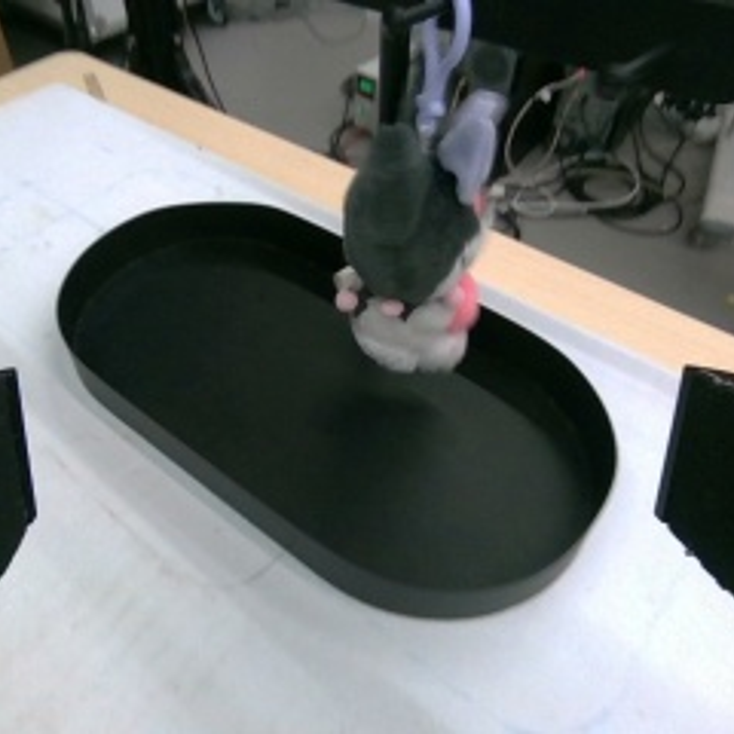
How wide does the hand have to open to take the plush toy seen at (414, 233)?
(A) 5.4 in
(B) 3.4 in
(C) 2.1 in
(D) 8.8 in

C

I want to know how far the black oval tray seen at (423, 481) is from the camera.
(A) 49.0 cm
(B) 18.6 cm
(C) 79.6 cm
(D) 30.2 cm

D

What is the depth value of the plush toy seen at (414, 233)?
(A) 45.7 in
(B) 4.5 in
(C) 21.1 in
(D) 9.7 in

D

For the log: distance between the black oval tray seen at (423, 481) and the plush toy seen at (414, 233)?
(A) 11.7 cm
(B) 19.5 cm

A

